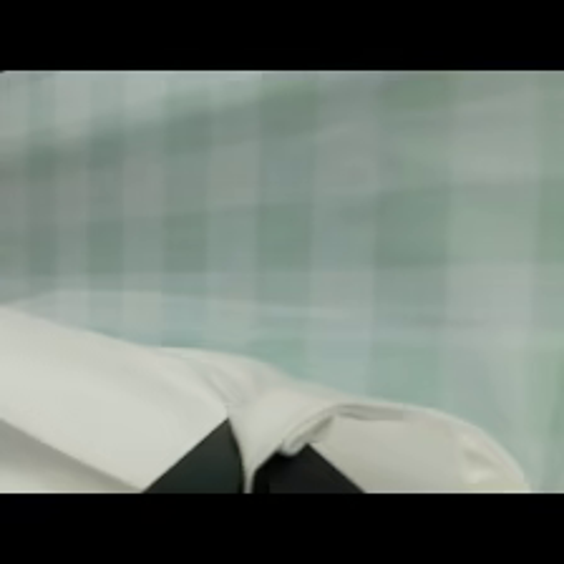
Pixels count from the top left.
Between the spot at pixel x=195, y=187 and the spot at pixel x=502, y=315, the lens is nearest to the spot at pixel x=502, y=315.
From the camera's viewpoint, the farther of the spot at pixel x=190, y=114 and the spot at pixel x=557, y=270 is the spot at pixel x=190, y=114.
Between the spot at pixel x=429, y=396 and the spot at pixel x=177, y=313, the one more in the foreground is the spot at pixel x=429, y=396.
